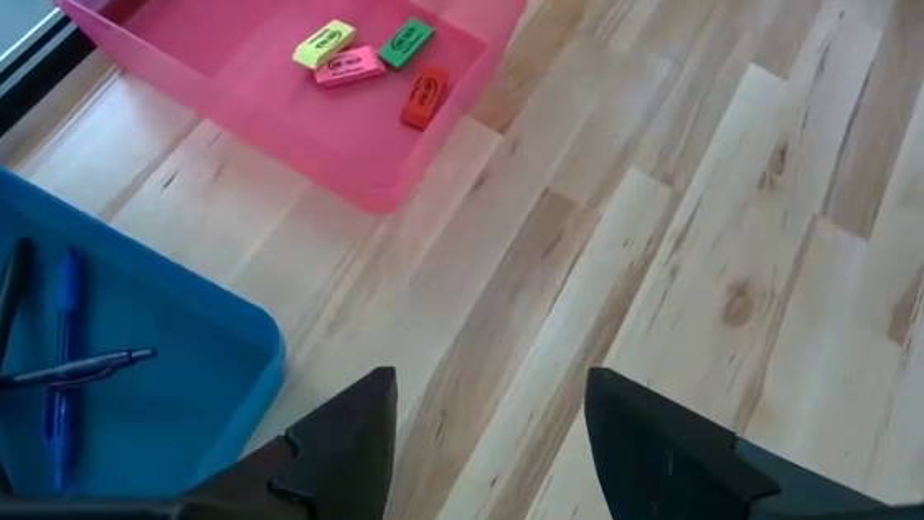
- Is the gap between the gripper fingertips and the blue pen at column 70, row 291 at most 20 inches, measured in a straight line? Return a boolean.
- True
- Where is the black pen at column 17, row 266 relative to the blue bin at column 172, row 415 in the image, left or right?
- Left.
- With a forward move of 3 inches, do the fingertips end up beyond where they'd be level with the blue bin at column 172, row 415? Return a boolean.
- False
